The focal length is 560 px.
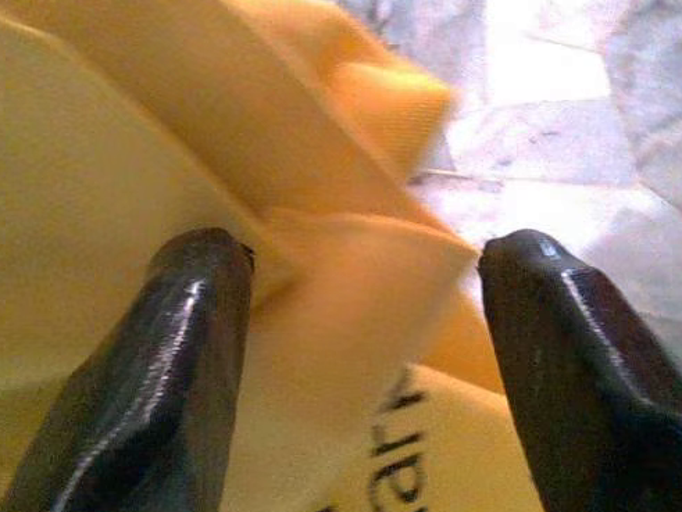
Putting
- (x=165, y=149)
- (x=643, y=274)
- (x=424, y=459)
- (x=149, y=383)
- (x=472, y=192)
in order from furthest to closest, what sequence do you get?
(x=472, y=192)
(x=643, y=274)
(x=424, y=459)
(x=165, y=149)
(x=149, y=383)

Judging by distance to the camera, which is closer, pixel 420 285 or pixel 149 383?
pixel 149 383

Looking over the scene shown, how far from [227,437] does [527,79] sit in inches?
33.34

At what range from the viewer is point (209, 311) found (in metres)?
0.07

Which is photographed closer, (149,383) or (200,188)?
(149,383)

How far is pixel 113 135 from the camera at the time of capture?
0.295 ft

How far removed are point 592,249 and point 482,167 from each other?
20.3 cm

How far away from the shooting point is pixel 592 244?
70.2 centimetres

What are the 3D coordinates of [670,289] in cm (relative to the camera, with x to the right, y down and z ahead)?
(38.7, 3.9, 64.1)

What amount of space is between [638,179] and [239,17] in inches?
28.28

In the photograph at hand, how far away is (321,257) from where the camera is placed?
0.341ft

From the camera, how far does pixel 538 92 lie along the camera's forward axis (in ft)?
2.63

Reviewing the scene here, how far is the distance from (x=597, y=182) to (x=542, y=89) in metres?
0.17

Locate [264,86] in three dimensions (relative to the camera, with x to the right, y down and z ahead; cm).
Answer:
(-1.4, -3.1, 10.0)

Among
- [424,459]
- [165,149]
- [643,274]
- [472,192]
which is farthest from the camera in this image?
[472,192]

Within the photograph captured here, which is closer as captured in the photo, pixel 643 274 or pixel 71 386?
pixel 71 386

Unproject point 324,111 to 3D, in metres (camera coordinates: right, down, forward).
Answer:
(-0.003, -0.027, 0.105)

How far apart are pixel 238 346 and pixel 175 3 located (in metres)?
0.06

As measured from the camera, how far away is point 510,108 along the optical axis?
2.685 feet

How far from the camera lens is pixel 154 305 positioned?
0.231 feet

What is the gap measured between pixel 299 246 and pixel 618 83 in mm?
780

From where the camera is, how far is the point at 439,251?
0.328 ft

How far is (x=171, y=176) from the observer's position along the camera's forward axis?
3.66 inches
